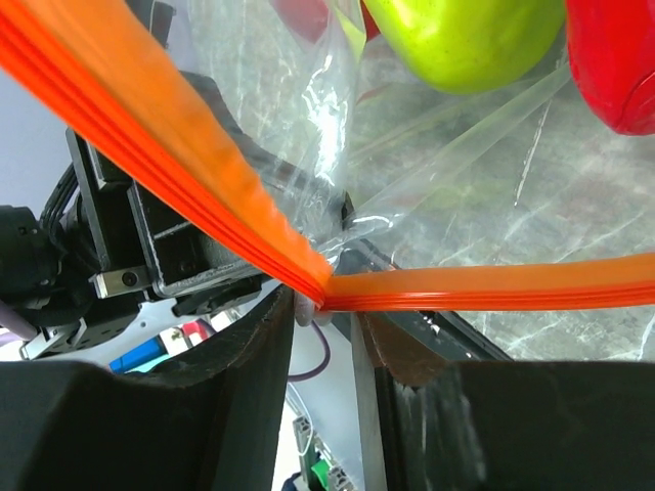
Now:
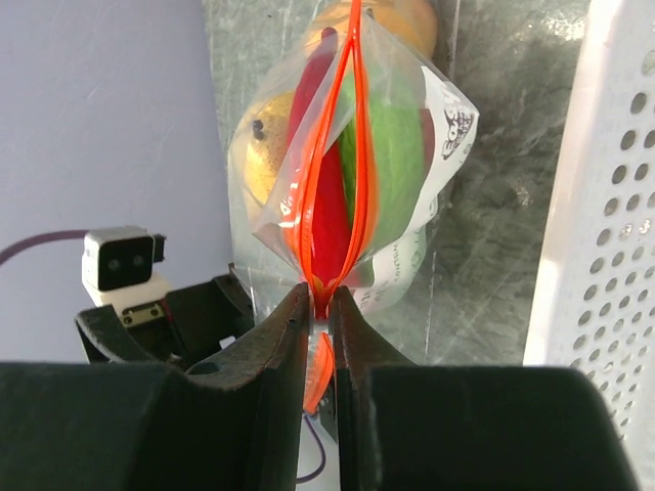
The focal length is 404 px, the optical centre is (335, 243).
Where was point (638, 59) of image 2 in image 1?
out of view
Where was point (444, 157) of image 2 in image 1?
out of view
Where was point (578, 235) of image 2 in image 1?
out of view
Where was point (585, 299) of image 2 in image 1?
out of view
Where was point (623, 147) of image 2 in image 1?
out of view
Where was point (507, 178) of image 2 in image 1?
out of view
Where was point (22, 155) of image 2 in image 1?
out of view
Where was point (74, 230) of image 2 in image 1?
out of view
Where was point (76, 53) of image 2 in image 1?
out of view
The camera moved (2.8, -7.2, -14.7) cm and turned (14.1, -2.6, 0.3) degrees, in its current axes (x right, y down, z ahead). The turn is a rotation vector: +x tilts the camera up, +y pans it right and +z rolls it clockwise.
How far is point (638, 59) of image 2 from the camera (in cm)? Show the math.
Match in image 1: out of view, so can't triangulate
Depth ≈ 11.9 cm
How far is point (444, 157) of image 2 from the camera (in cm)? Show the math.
Match in image 1: out of view, so can't triangulate
Depth ≈ 14.6 cm
